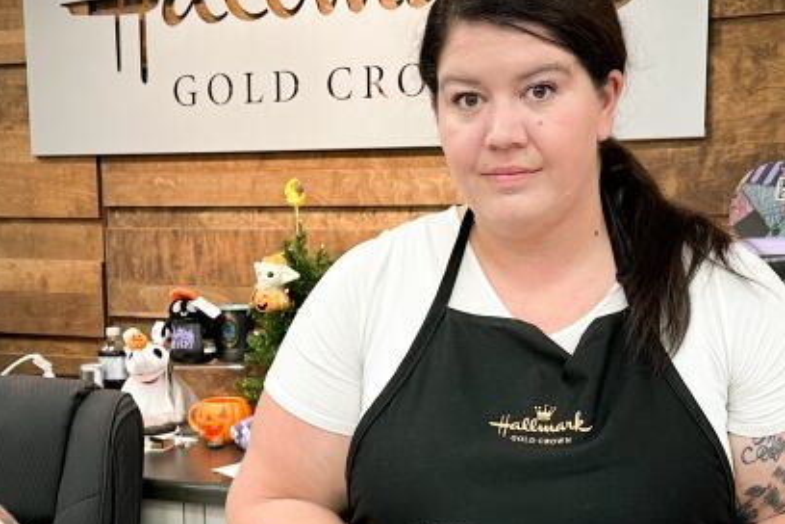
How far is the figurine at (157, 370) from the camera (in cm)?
290.6
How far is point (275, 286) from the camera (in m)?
2.824
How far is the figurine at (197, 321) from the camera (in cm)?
301.6
